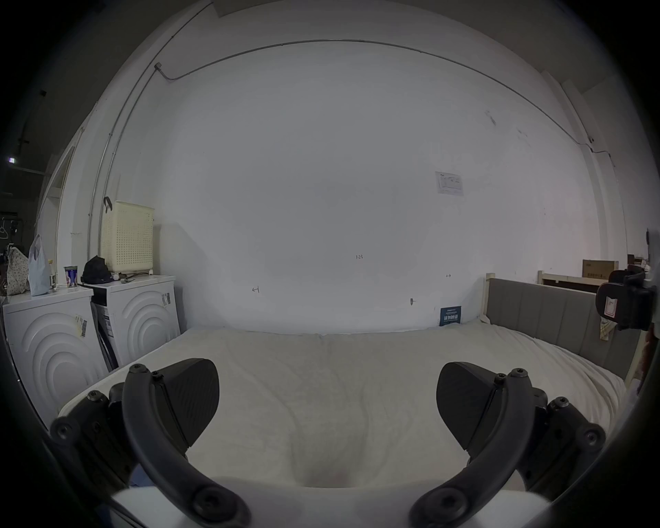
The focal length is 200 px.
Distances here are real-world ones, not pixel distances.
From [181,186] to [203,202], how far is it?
30.4 cm

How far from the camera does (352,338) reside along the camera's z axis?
103.0 cm

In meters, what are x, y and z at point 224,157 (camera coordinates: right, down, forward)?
(-0.753, -0.768, 1.133)

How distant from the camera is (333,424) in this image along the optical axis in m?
0.413

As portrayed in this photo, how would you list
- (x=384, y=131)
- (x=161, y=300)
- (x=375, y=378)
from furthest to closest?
(x=384, y=131) → (x=161, y=300) → (x=375, y=378)

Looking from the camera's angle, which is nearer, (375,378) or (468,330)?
(375,378)

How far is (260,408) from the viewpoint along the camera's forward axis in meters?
0.460

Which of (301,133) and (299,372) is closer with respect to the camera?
(299,372)

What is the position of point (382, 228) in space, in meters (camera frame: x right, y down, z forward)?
(0.316, -0.219, 1.142)

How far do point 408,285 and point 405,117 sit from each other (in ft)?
3.982

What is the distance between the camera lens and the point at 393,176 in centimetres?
112.8

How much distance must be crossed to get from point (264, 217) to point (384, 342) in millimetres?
1010

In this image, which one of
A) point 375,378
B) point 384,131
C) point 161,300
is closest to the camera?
point 375,378

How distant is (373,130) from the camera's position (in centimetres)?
111.3

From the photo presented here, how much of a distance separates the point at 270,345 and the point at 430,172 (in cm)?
144.4

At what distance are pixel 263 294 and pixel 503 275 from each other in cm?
176.6

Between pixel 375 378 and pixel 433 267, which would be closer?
pixel 375 378

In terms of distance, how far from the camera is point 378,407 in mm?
476

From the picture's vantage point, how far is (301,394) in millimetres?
544

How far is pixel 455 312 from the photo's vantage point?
3.777ft

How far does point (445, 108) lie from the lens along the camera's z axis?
1.089 metres

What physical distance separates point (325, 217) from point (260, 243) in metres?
0.426

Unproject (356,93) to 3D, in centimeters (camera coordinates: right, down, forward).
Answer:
(19.5, -129.0, 109.4)
